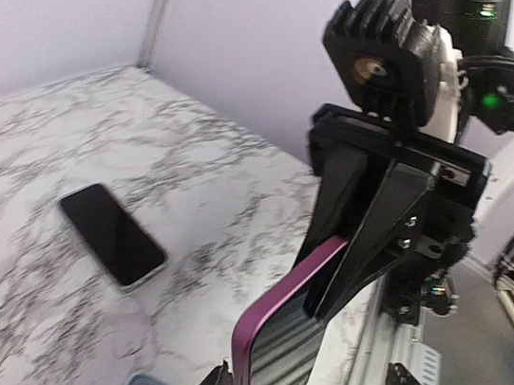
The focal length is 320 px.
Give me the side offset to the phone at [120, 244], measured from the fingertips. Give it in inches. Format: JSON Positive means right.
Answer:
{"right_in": -8.0}
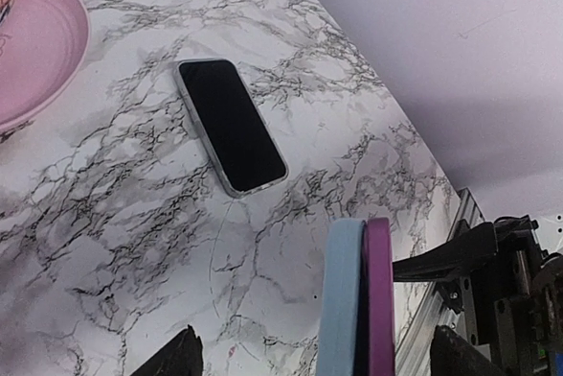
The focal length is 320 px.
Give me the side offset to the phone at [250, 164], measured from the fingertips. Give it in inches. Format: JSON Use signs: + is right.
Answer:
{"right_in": -2.3}
